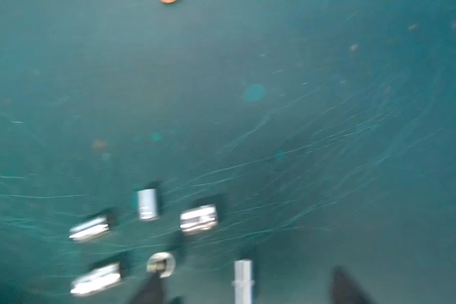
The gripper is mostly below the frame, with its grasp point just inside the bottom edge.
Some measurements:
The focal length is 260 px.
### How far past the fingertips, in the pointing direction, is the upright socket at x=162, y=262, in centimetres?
The upright socket at x=162, y=262: 6.5 centimetres.

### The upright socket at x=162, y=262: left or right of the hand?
Should be left.

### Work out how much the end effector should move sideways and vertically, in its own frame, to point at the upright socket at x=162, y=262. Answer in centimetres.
Go 6.0 centimetres to the left and 5.9 centimetres down.

